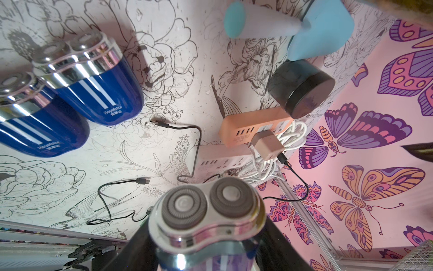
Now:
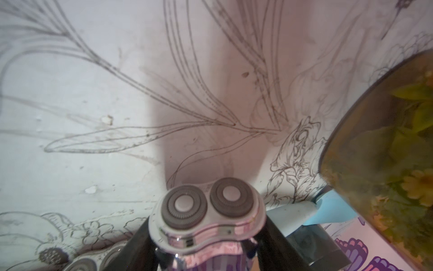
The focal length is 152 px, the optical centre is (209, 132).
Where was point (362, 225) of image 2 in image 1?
[355, 88]
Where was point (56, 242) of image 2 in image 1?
[16, 20]
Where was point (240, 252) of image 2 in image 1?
moved
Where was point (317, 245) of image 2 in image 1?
[302, 72]
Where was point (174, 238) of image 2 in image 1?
moved
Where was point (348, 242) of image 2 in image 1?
[339, 110]
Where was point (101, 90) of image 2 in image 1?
out of view
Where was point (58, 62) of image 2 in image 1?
out of view
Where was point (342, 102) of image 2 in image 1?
out of view
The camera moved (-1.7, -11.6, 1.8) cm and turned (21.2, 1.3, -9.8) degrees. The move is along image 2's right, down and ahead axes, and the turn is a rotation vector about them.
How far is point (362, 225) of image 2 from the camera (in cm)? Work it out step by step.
Same point in image 1: (355, 88)
Lens distortion: small, but non-square pixels can throw off triangulation
Estimated depth ≈ 39.1 cm
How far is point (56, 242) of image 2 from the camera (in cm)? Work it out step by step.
Same point in image 1: (16, 20)
Lens distortion: small, but non-square pixels can throw off triangulation
Estimated depth ≈ 9.9 cm
